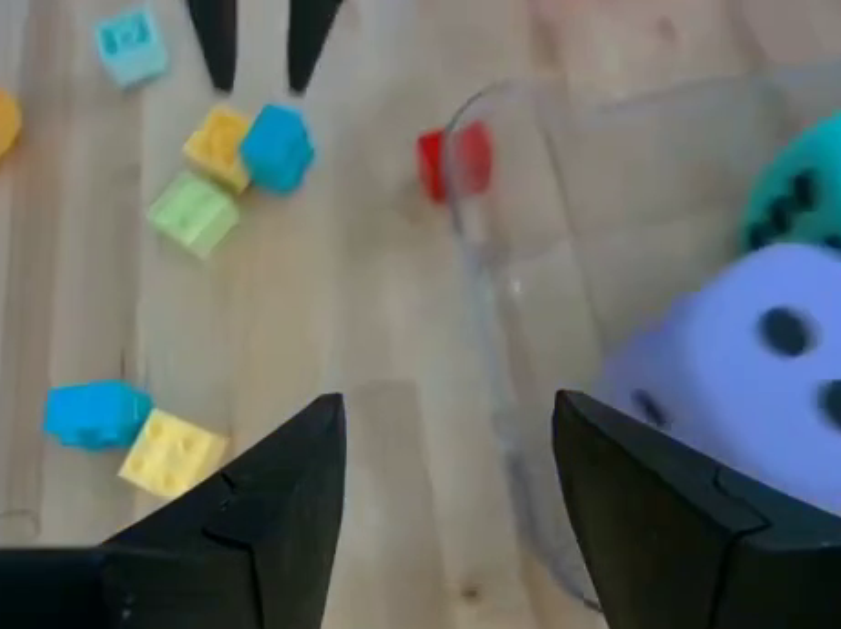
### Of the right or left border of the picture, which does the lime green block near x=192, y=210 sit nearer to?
left

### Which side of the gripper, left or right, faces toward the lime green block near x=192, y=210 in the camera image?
left

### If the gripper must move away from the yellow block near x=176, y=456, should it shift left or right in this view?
right

